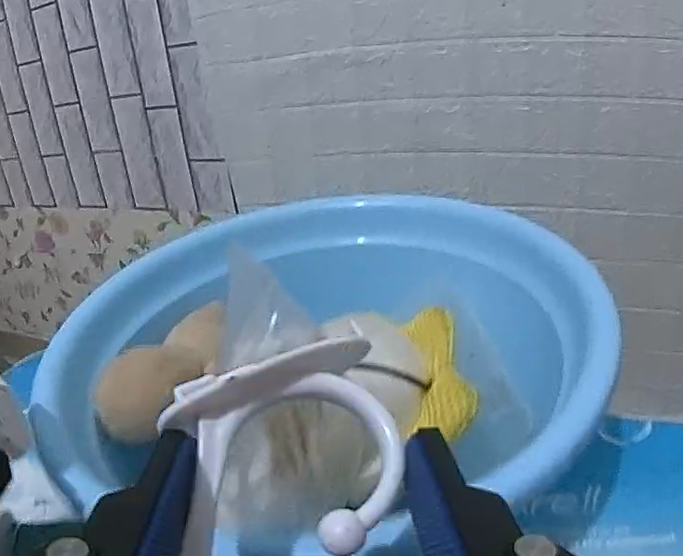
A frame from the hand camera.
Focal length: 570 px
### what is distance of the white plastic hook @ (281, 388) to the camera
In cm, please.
12.8 cm

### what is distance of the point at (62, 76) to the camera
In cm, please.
87.7 cm

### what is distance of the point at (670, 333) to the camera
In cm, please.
75.4 cm

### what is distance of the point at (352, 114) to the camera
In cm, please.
75.7 cm

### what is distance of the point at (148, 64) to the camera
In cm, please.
81.4 cm

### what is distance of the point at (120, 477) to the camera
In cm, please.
20.6 cm

